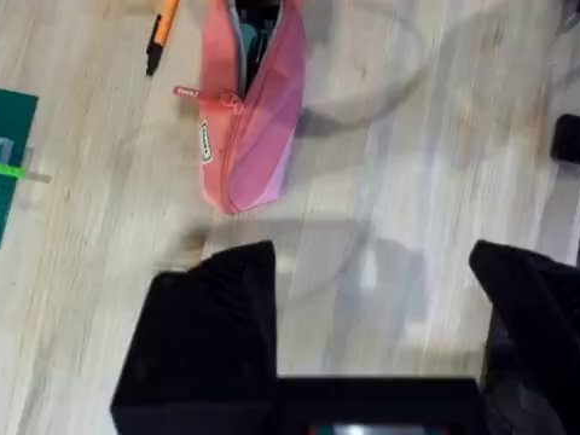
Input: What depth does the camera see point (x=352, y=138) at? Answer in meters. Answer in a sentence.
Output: Seen from the camera, point (x=352, y=138) lies at a depth of 0.45 m.
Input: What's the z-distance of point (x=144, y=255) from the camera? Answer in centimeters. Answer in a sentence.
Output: Relative to the camera, point (x=144, y=255) sits at a depth of 43 cm.
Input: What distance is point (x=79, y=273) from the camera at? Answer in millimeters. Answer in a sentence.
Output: In this image, the depth of point (x=79, y=273) is roughly 427 mm.
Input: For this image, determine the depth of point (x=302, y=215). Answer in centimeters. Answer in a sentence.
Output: Along the camera's viewing axis, point (x=302, y=215) is 44 cm out.
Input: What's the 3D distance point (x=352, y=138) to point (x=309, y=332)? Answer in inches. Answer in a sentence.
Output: The straight-line distance between point (x=352, y=138) and point (x=309, y=332) is 8 in.
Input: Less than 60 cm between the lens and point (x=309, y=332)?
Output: Yes.
